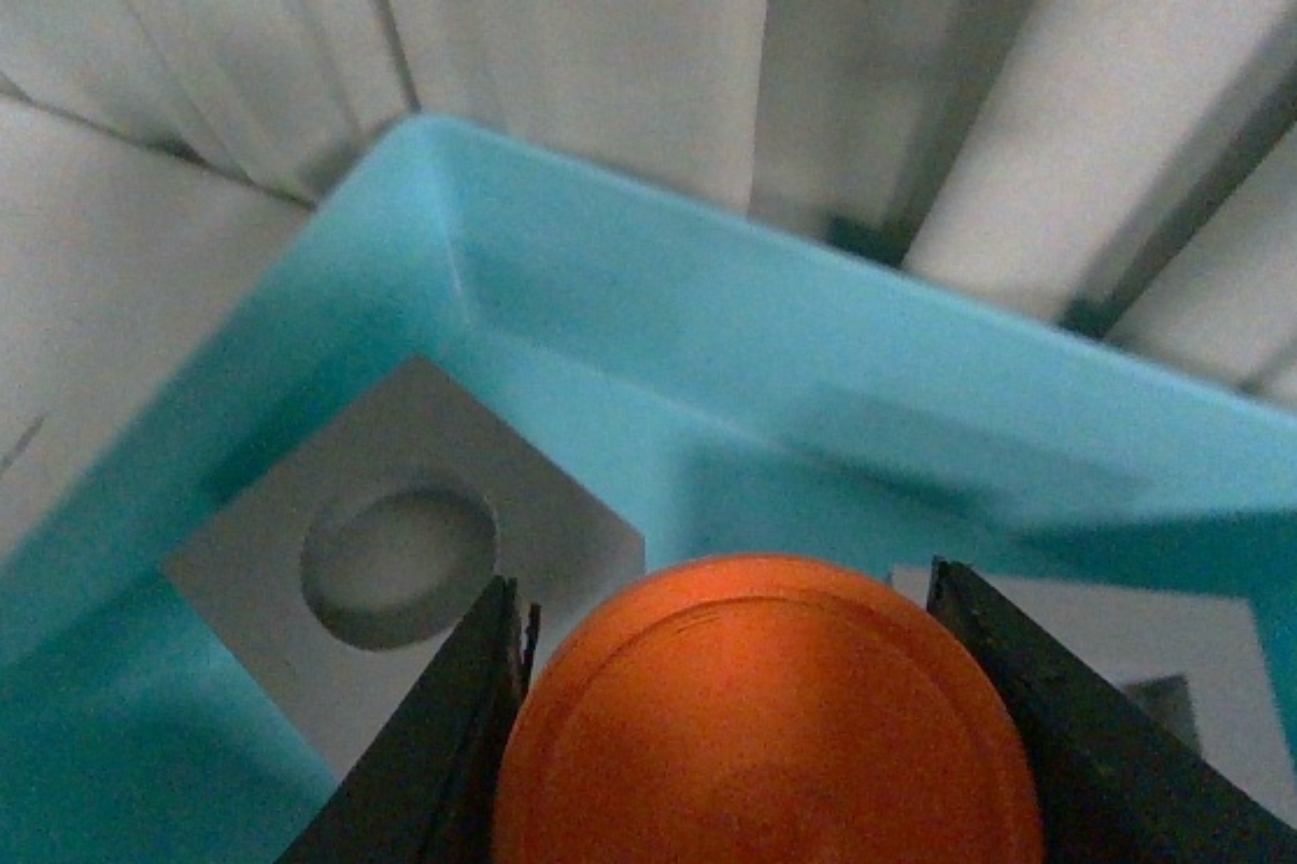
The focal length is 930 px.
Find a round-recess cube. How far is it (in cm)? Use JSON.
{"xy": [397, 557], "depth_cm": 23.2}
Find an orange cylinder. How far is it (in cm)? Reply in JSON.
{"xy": [764, 758], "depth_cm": 7.5}
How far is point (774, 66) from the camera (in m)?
0.243
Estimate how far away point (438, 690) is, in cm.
7.8
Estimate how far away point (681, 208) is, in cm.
26.0
